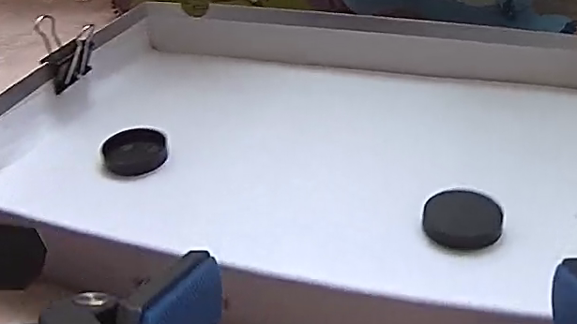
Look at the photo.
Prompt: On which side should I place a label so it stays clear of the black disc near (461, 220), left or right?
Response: left

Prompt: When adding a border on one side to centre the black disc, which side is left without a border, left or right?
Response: left

